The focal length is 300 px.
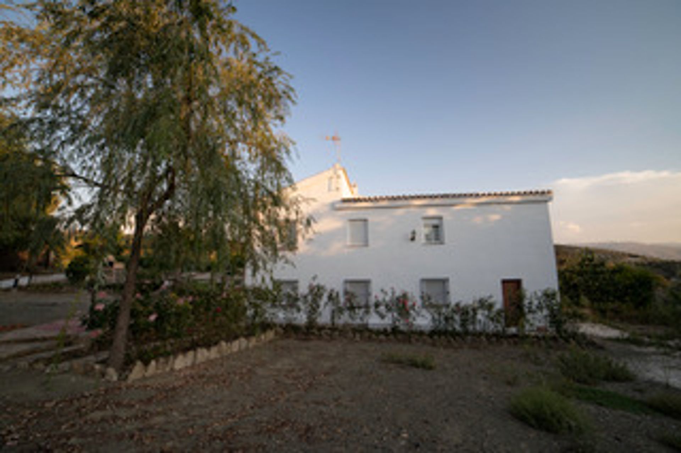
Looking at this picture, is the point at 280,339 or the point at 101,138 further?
the point at 280,339

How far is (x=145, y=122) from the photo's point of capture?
158 inches

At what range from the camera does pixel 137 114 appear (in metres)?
3.96

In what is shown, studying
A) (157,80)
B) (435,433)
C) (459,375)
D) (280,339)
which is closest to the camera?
(435,433)

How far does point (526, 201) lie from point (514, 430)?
953cm

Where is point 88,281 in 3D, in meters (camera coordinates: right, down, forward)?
(-3.30, 0.72, 3.98)

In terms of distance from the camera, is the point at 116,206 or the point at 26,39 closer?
the point at 116,206

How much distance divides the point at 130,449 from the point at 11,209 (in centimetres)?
392

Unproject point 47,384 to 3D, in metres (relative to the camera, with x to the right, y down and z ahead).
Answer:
(-4.54, 2.45, 4.70)

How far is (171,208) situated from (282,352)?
433cm

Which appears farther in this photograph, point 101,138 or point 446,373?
point 446,373

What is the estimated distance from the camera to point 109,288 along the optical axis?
29.4 ft

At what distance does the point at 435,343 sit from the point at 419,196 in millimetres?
5390

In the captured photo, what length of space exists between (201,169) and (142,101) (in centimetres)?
117

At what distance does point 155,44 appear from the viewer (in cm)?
464

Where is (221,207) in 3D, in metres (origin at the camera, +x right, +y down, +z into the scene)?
(-1.62, -0.26, 4.16)

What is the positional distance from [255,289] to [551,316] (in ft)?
30.2

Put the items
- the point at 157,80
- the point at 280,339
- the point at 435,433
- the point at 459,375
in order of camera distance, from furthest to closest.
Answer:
the point at 280,339 → the point at 459,375 → the point at 157,80 → the point at 435,433

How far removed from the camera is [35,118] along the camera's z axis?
4477 mm

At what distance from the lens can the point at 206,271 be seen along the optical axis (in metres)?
6.11

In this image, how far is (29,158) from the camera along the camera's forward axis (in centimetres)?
425

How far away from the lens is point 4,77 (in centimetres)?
512

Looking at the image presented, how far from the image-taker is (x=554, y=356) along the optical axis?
7809mm
